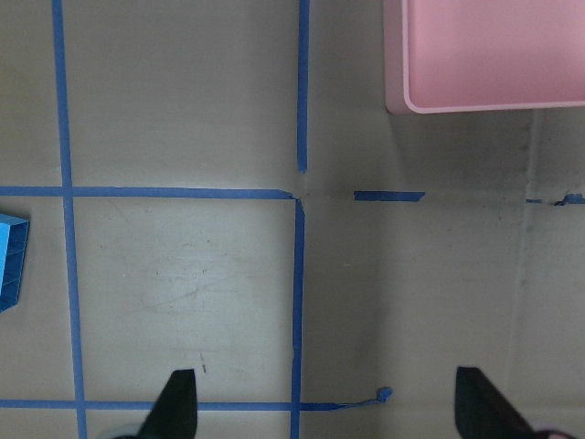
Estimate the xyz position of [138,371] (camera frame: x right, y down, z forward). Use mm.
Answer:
(-173, 167, 469)

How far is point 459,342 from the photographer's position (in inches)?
18.56

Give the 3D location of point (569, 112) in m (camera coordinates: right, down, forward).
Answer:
(0.283, -0.112, 0.435)

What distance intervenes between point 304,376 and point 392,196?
22.1cm

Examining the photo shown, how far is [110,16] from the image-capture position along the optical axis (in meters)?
0.41

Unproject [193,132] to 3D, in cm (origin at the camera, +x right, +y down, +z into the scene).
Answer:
(-10.3, -9.1, 43.1)

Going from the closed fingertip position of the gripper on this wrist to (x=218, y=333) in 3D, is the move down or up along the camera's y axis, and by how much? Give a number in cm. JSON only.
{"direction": "down", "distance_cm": 6.5}

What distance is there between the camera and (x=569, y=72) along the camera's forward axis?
0.43 metres

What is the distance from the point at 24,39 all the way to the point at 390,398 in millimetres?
537

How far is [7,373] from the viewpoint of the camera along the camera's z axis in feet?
1.53

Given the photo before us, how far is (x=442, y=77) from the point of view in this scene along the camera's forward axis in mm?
426

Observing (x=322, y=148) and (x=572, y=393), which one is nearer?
(x=322, y=148)

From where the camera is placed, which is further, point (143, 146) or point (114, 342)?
point (114, 342)

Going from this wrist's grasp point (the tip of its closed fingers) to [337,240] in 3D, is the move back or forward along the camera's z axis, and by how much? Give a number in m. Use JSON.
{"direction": "forward", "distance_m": 0.291}

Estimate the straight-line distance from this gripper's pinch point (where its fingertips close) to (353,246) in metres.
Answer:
0.30

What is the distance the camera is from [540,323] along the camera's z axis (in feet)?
1.54

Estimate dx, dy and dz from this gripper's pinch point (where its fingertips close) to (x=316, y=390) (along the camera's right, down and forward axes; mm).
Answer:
(12, 133, 317)

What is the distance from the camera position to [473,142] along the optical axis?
1.438ft

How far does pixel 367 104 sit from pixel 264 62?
4.40 inches

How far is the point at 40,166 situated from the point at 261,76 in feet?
0.80

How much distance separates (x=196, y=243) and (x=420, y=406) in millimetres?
313

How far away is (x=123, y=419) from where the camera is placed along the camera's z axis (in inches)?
18.78

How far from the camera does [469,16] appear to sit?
417 millimetres

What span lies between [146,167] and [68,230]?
0.11 m
